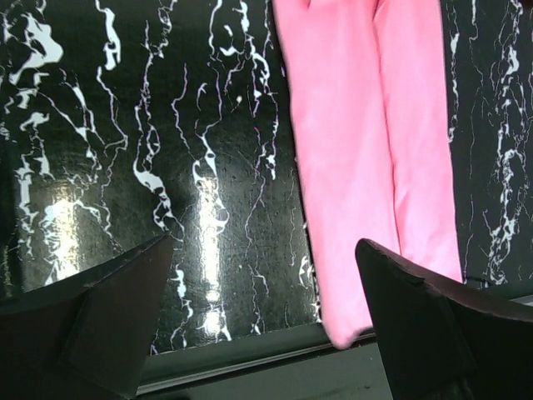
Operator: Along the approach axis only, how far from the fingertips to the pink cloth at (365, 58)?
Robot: Approx. 298 millimetres.
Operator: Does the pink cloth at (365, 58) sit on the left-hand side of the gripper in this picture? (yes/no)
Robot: no
